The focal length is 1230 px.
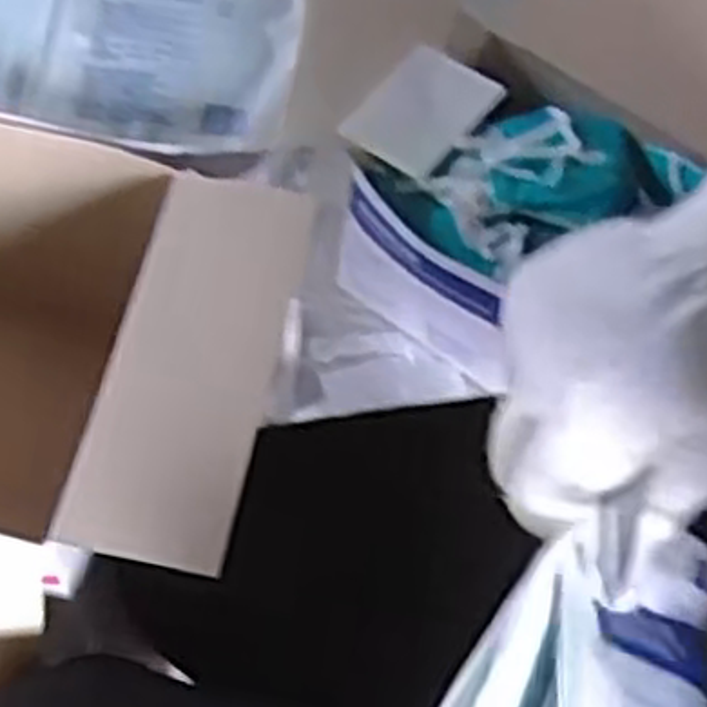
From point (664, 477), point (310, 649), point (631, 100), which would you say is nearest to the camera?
point (664, 477)

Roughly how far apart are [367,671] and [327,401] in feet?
2.032

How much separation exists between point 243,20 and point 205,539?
30.8 centimetres

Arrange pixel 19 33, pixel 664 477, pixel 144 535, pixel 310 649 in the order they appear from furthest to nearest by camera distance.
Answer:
pixel 19 33
pixel 310 649
pixel 144 535
pixel 664 477

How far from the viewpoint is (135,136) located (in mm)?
619

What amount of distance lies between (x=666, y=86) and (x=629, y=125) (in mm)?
110

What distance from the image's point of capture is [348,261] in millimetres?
1196

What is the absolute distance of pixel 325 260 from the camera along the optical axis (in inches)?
47.50

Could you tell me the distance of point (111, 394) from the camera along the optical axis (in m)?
0.512

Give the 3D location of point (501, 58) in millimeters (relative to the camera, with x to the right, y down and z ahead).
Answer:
(129, -262, 1153)

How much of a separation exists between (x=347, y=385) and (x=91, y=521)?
2.268 feet

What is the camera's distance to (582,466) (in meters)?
0.376

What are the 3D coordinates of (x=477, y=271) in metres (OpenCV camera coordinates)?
(0.100, -0.066, 1.042)

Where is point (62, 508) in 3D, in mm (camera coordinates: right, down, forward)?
(-118, 63, 485)

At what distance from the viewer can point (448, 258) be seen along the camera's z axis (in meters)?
1.027

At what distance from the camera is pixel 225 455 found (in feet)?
1.698

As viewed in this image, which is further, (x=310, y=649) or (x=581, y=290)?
(x=310, y=649)

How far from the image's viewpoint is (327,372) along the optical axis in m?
1.172

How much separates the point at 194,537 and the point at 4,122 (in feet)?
0.769

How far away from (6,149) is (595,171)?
0.615 meters

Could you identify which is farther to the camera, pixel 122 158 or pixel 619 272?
pixel 122 158

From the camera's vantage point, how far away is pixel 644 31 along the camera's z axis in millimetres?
1235

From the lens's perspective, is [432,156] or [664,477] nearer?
[664,477]
